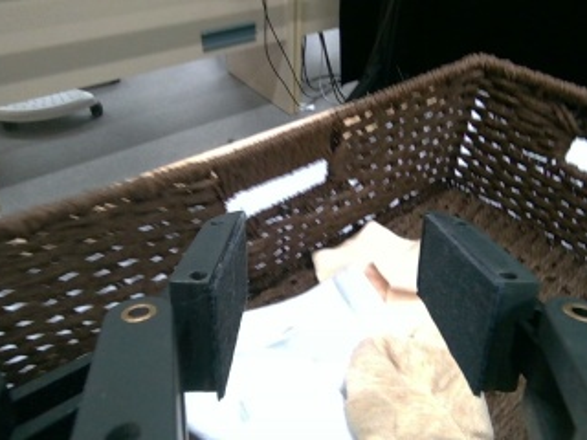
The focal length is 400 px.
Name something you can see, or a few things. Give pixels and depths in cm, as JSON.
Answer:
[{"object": "white cloth", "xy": [307, 349], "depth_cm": 20.9}]

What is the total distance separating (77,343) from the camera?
21.6 centimetres

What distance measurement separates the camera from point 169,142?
5.129 feet

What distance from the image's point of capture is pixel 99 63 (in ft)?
3.907

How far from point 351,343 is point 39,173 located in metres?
1.533

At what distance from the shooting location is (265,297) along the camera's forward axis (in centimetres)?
26.9

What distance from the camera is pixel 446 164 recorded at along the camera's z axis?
0.343 metres

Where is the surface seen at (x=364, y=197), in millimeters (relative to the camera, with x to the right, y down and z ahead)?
(53, -17, 297)

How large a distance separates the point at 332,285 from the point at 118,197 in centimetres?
14.0

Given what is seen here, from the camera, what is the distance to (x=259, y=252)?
0.260 m

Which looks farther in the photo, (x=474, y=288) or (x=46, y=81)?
(x=46, y=81)

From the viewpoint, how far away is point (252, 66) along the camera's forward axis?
6.001ft

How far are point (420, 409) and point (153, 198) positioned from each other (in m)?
0.168

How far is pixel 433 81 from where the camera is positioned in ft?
0.919

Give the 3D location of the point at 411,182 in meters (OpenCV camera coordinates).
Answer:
(0.097, -0.031, 0.326)

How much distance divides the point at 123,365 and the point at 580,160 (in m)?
0.312

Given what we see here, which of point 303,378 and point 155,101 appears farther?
point 155,101
